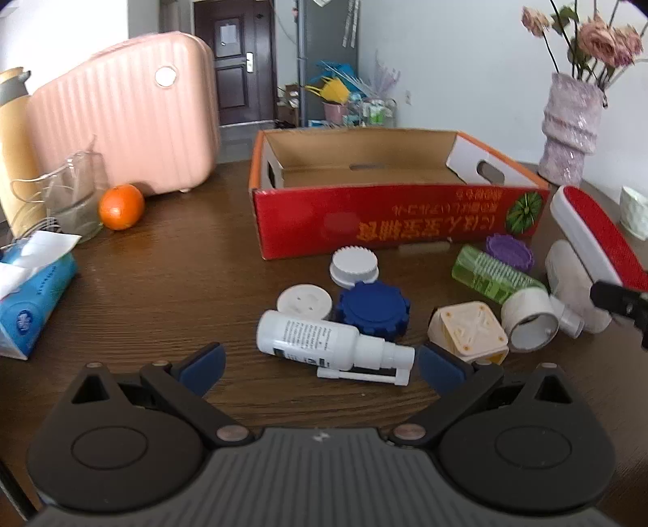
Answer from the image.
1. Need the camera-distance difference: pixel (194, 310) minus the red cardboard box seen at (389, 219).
Approximately -35 mm.
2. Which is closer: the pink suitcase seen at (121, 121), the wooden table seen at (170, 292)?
The wooden table.
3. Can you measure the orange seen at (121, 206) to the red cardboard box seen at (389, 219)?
Approximately 311 mm.
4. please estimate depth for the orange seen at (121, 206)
Approximately 308 mm.
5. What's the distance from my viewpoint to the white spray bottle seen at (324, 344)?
Approximately 173 mm.
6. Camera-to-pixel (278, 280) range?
Approximately 255 mm.
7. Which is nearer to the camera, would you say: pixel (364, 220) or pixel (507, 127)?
Pixel (364, 220).
